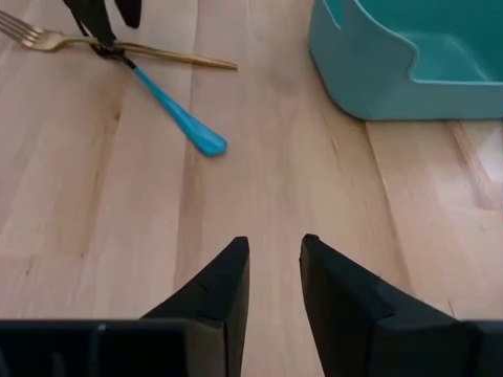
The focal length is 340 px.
If a perception system reported the gold utensil seen at (42,40)'s side relative to the gripper in the camera view without error, which side would it report, right or left?
(A) right
(B) left
Answer: (B)
Would shifting the gripper slightly leftward, as seen by the camera, bring it nearer to the gold utensil seen at (42,40)?
(A) no
(B) yes
Answer: (B)
